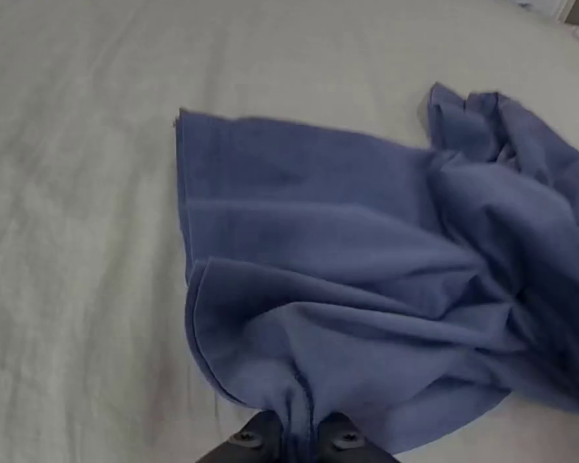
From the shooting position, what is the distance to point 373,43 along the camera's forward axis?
0.383m

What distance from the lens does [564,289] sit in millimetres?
167

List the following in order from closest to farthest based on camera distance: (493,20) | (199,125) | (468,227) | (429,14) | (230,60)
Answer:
(468,227), (199,125), (230,60), (429,14), (493,20)

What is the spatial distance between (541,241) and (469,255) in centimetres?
4.3

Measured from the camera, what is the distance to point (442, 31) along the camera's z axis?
45.7 centimetres

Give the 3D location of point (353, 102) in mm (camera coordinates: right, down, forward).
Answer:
(53, -110, 301)

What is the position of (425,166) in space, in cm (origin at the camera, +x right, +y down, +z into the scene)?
(9.0, -4.5, 23.7)

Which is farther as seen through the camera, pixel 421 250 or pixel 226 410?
pixel 421 250

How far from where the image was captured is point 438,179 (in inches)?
8.53

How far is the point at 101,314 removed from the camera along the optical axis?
16.8 cm

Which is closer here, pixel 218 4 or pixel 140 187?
pixel 140 187

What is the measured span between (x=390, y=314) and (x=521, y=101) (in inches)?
14.51

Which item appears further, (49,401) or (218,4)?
(218,4)

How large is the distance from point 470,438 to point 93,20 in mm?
510

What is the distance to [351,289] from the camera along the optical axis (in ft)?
0.545

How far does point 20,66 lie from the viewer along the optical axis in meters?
0.285

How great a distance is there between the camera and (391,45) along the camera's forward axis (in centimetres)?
38.7

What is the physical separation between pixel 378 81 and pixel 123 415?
33.1 centimetres

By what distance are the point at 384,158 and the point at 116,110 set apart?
198 mm

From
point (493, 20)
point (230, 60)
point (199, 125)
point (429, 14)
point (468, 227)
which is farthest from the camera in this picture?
point (493, 20)

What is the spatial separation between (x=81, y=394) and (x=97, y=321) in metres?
0.037

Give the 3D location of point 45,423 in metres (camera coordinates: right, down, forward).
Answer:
(-0.111, 0.085, 0.131)

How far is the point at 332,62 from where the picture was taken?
33.7 centimetres
